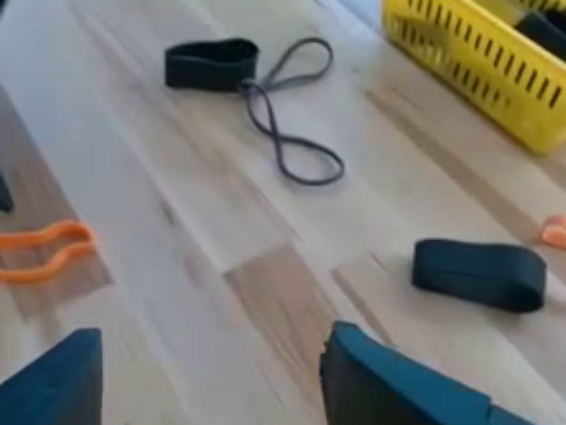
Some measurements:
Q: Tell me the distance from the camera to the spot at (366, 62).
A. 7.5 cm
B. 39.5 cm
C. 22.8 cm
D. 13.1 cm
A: B
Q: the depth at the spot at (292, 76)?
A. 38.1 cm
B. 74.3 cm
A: A
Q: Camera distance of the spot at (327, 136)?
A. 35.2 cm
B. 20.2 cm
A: A
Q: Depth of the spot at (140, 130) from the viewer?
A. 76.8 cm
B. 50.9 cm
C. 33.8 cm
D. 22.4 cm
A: C
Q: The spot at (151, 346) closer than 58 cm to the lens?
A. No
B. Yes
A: B
